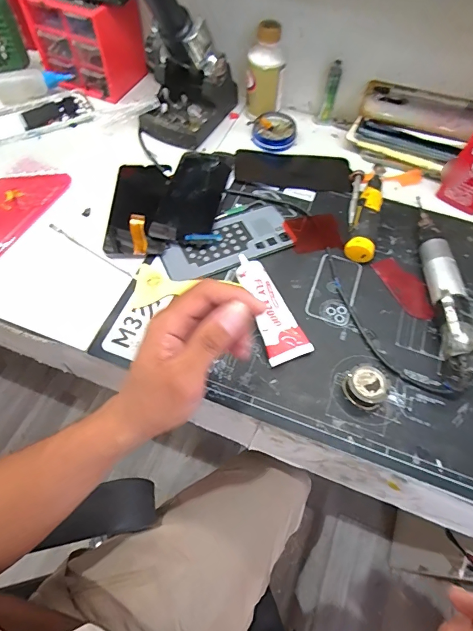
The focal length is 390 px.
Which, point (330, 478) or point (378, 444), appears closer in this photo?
point (378, 444)

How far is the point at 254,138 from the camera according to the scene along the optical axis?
0.567 m

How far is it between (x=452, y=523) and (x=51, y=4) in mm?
796

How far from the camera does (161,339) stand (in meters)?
0.281

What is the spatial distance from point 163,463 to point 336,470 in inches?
30.67

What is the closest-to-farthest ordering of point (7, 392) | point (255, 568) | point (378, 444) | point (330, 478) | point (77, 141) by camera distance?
point (378, 444) → point (330, 478) → point (255, 568) → point (77, 141) → point (7, 392)

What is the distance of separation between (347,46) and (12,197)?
0.474 m

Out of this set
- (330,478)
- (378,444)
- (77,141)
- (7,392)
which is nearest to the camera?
(378,444)

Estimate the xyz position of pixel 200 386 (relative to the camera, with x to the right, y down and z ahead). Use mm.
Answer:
(-25, 50, 273)

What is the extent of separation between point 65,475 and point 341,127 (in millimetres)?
588

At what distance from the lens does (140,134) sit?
0.563 metres

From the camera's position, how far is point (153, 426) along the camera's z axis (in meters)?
0.294

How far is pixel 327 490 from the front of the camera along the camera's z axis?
1.038 metres

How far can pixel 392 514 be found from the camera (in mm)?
1004

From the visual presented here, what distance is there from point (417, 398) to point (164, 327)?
0.844 ft

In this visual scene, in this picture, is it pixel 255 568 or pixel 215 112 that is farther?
pixel 215 112

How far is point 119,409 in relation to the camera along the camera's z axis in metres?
0.303

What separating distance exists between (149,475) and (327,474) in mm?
777

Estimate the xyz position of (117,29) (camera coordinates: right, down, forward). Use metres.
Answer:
(-0.162, -0.390, 0.529)

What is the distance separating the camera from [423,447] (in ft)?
1.165

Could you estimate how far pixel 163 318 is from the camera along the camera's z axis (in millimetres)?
285

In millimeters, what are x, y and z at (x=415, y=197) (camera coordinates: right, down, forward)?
(236, -156, 513)

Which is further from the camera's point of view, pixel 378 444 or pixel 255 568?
pixel 255 568
